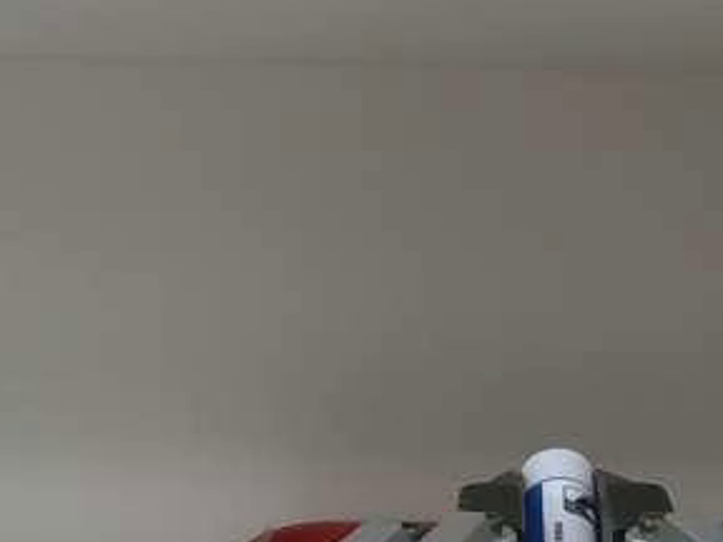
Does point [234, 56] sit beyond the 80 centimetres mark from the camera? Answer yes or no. No
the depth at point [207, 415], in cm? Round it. 48 centimetres
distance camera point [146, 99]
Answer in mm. 463 millimetres
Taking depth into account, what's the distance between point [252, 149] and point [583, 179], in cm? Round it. 15 centimetres
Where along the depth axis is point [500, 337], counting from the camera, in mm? 452 millimetres
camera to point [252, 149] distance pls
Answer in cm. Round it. 46 centimetres
